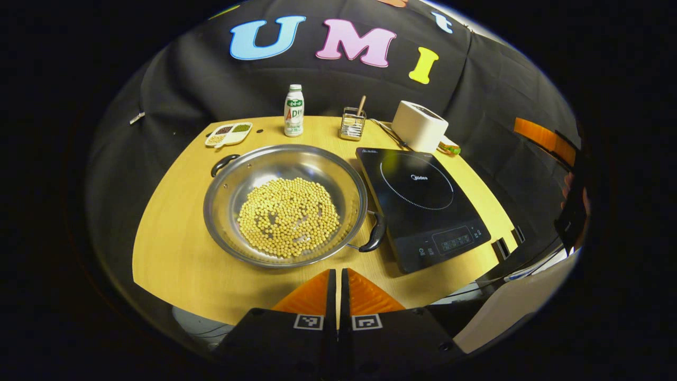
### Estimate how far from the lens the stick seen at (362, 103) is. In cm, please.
53.3 cm

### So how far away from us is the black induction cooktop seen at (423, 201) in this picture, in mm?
324 mm

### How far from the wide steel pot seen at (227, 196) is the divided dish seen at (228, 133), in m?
0.370 m

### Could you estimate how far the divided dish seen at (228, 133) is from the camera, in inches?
18.7 in

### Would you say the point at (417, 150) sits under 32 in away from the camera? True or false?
true

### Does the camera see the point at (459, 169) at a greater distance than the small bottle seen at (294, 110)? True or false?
true

